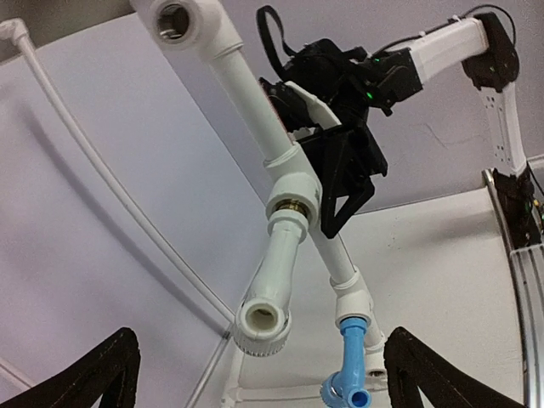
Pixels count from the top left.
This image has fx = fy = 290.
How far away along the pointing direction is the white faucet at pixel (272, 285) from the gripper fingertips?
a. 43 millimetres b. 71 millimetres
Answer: a. 43 millimetres
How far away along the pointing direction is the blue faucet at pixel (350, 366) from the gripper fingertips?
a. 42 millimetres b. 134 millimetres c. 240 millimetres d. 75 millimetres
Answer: d. 75 millimetres
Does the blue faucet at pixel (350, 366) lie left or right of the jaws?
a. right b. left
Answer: a. right
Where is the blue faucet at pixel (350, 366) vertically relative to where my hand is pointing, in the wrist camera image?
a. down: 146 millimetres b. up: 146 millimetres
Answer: a. down: 146 millimetres
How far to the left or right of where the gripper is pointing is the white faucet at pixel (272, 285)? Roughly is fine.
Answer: right: 3 millimetres
